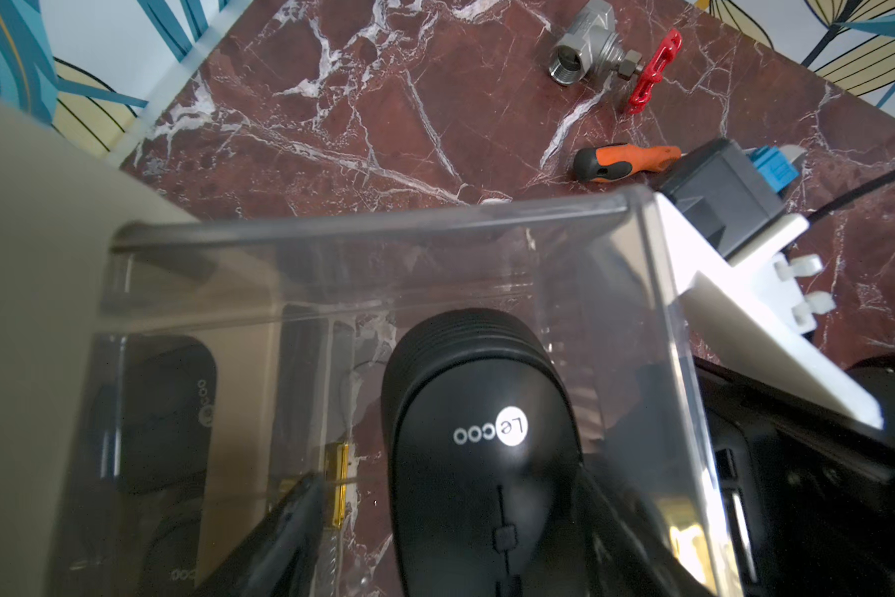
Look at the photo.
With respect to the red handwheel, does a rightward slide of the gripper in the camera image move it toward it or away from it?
Toward it
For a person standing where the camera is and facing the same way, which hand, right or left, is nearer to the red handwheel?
Right
